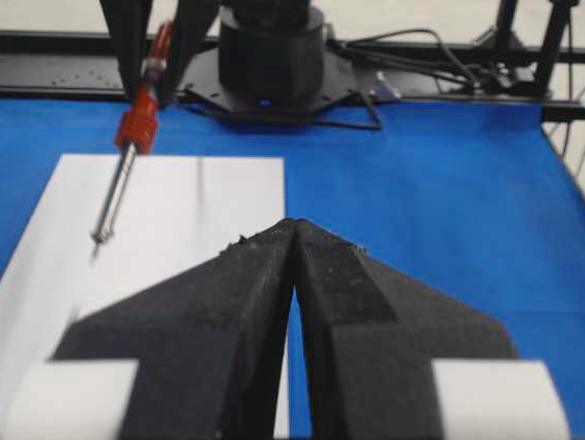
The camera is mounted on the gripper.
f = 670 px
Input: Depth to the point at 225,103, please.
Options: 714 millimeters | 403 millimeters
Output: 714 millimeters
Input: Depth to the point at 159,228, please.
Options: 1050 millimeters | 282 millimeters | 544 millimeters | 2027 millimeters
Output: 544 millimeters
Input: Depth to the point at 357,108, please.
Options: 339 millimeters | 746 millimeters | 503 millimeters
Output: 746 millimeters
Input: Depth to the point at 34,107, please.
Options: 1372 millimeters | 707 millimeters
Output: 707 millimeters
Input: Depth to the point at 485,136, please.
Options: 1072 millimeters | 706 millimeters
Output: 706 millimeters
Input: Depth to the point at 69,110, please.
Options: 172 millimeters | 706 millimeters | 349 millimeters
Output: 706 millimeters
